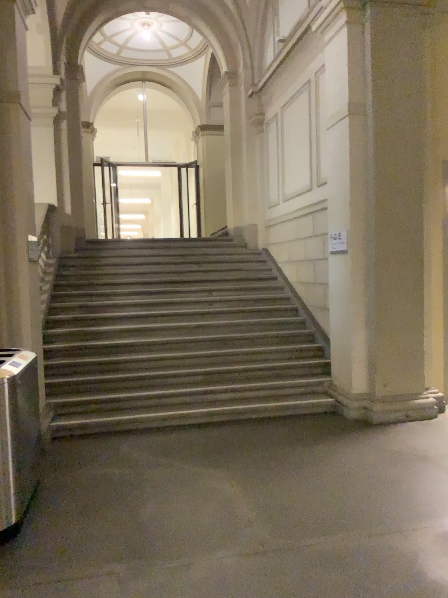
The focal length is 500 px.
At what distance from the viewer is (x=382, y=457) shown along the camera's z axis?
13.1 ft

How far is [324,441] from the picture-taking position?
4422 millimetres

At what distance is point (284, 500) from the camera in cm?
336

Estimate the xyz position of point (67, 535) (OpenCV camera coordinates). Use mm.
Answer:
(-945, 1427, 2986)

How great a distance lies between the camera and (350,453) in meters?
4.12

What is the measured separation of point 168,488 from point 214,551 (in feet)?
2.82

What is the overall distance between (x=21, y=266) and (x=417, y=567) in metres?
3.80

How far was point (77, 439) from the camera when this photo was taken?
4.64 metres

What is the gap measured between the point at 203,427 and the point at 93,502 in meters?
1.62

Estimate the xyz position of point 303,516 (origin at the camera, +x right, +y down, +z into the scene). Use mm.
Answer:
(494, 1379, 3133)

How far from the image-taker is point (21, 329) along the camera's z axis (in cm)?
452

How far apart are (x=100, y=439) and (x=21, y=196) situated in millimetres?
2339

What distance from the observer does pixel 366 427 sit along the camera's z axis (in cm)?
475

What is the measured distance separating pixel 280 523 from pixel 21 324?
287 centimetres

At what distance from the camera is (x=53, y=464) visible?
4062 mm

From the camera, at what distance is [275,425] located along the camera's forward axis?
194 inches

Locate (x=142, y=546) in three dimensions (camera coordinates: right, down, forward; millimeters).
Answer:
(-474, 1428, 2850)
